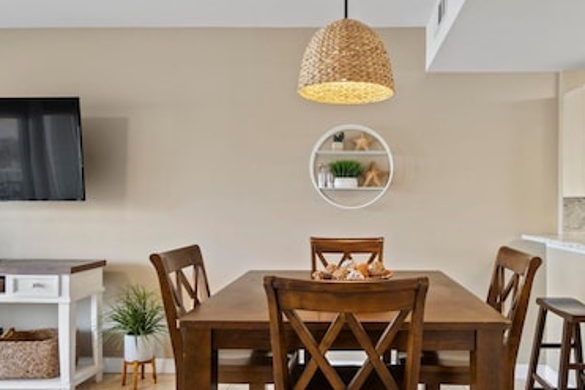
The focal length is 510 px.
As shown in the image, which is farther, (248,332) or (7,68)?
(7,68)

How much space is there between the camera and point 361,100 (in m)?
2.51

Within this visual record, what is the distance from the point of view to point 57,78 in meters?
4.02

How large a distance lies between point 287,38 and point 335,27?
173cm

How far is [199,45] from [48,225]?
1747 mm

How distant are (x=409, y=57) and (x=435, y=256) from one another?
1481 mm

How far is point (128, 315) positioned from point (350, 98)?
2238mm

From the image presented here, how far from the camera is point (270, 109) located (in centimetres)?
380

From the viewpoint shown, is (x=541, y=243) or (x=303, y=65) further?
(x=541, y=243)

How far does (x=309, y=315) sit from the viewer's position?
1.82m

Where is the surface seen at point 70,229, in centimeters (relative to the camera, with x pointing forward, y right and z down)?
(397, -163, 26)

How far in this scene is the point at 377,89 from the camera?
2350 millimetres

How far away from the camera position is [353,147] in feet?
12.1

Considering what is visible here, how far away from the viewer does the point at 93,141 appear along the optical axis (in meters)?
3.95

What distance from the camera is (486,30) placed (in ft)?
9.14

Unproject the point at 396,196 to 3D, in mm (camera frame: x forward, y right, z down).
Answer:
(3678, 777, 12)

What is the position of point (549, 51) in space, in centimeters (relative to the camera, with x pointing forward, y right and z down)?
(311, 166, -92)

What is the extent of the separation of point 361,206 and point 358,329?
223 centimetres

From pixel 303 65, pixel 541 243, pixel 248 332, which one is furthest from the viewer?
pixel 541 243

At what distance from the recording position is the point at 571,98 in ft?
11.1

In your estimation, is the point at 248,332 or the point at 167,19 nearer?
the point at 248,332

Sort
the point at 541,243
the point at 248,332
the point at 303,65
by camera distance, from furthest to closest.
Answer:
1. the point at 541,243
2. the point at 303,65
3. the point at 248,332

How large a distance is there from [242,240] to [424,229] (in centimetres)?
136
